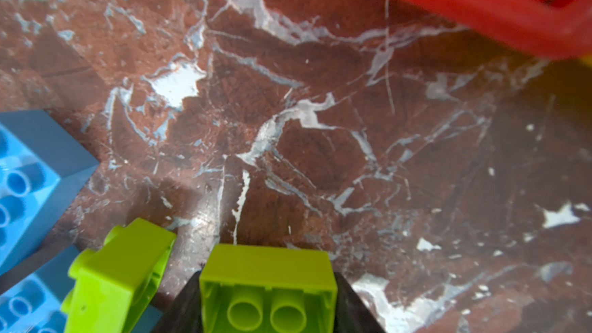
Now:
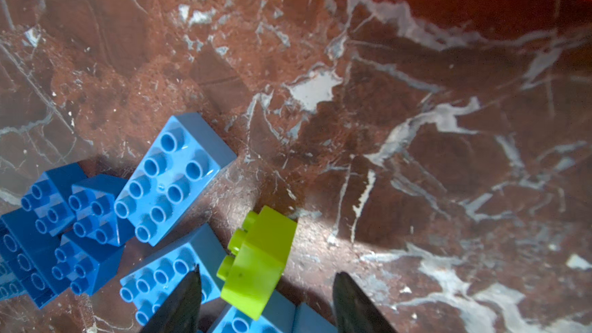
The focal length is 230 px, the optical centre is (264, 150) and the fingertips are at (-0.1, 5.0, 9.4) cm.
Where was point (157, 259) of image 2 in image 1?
out of view
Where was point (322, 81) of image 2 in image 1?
[185, 74]
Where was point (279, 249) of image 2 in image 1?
[129, 270]
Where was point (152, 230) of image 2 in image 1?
out of view
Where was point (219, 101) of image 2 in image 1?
[70, 97]
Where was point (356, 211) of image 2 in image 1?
[236, 216]
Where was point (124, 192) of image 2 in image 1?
out of view
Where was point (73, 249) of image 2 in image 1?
out of view
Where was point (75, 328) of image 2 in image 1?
out of view
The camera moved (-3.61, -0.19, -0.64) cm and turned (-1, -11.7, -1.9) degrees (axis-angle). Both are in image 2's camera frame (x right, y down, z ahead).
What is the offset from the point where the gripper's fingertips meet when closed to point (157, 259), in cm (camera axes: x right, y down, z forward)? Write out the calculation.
Match in image 1: out of view, so can't triangulate
Depth ~ 12.6 cm
Right of the camera ~ -5.8 cm
Down from the camera ~ 5.6 cm
Offset = (right, down, depth) - fingertips = (-5.8, 5.6, 12.6) - (-0.1, 5.0, 9.4) = (-5.7, 0.6, 3.2) cm
Between the fingers? no
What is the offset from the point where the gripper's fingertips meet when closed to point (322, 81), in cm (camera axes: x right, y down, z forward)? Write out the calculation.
Match in image 1: (185, 74)
Lens distortion: small
Corrected for the turn = (185, 74) rotated by (1, 11.7, 1.9) degrees = (237, 71)
Disparity in x = 237 - 322 = -85 px
Pixels from centre = 237 - 264 = -27 px
Depth = (focal length * move right - pixels from centre * move ahead) / disparity = (230 * (-3.61) - (-27) * (-0.64)) / (-85) = (-830.3 - 17.28) / (-85) = -847.58 / (-85) = 10.0 cm
Right of the camera ~ 2.5 cm
Down from the camera ~ -2.8 cm
Offset = (right, down, depth) - fingertips = (2.5, -2.8, 10.0) - (-0.1, 5.0, 9.4) = (2.6, -7.8, 0.6) cm
Between the fingers? no
